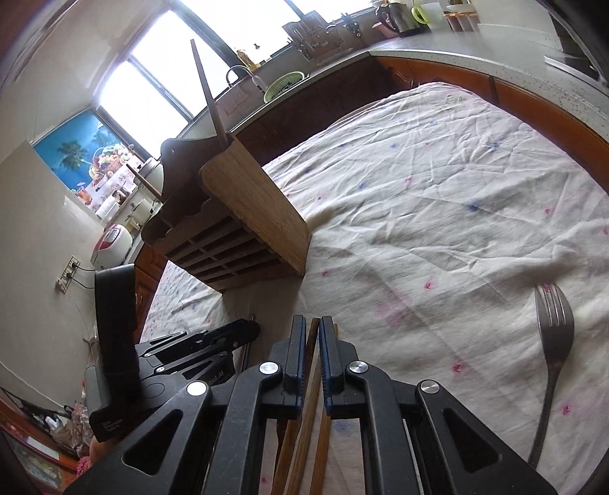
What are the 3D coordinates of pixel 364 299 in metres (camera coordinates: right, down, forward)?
(0.043, 0.030, 0.178)

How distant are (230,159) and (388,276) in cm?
16.0

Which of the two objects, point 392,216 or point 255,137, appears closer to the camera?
point 392,216

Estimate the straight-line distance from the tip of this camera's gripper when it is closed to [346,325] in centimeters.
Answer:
5.4

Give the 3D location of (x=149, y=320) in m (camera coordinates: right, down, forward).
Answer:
(-0.362, 0.134, 0.431)

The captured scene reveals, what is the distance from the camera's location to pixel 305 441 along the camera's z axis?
0.133 meters

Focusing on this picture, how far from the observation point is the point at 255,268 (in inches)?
9.33

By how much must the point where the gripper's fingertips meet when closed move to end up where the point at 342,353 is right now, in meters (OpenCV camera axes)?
(0.013, 0.001, -0.039)

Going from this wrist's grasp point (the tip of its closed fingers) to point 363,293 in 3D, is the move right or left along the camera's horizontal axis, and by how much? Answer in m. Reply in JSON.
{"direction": "right", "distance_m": 0.042}

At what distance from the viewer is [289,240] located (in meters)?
0.227

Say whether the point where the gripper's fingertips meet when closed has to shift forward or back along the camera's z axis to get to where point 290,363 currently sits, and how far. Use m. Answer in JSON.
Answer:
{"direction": "back", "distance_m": 0.046}

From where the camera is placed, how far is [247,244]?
0.671 ft

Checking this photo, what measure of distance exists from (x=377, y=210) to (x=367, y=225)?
2.1 centimetres

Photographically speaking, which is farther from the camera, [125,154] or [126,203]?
[125,154]

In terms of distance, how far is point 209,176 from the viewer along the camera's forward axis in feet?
0.507

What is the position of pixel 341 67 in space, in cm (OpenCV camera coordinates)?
(16.0, -97.3, 87.2)

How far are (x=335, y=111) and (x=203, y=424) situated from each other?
1.344 m

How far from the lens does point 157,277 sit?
106.6 centimetres

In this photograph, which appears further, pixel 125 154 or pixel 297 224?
pixel 125 154

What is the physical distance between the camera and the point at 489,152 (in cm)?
17.1

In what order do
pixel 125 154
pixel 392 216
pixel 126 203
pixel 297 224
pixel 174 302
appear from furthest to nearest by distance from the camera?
pixel 125 154, pixel 126 203, pixel 174 302, pixel 297 224, pixel 392 216

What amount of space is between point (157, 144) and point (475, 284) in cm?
266.2

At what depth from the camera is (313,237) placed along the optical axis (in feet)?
0.844

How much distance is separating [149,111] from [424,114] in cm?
245.3

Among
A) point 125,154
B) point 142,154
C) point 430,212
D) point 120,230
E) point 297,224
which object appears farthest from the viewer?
point 142,154

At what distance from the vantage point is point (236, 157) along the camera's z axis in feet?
0.596

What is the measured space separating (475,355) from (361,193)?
0.201 meters
